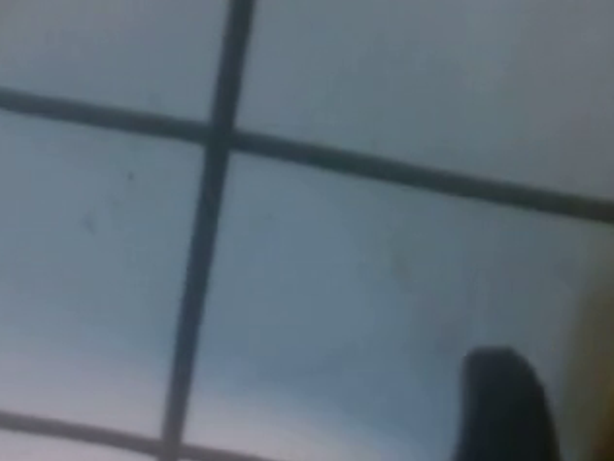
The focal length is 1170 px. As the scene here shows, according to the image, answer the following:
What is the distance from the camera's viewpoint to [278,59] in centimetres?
12.9

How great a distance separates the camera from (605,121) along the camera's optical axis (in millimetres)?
127

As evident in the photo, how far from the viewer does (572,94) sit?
12.6 cm

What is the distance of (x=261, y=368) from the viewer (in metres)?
0.142

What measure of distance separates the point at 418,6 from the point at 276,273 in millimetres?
35

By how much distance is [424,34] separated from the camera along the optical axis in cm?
12.6

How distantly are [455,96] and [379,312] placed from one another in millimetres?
27

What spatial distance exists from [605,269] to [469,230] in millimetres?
16

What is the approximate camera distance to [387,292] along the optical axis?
13.7cm

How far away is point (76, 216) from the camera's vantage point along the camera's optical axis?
13.8cm

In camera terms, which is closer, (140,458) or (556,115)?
(556,115)

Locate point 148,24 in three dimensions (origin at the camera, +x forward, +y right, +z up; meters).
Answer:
(0.129, -0.017, 0.022)

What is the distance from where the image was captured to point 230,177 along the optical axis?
13.5cm

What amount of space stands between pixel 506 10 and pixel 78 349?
6.4 centimetres

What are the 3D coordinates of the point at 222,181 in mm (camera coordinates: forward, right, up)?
(135, -10, 6)

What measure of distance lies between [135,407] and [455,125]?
0.174ft

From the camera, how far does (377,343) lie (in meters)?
0.139

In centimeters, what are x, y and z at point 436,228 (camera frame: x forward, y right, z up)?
(13.4, 1.5, 0.0)
